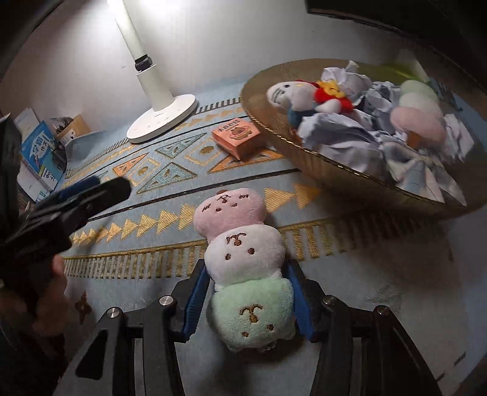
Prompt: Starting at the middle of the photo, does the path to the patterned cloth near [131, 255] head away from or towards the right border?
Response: away from

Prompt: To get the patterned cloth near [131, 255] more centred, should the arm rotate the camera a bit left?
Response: yes

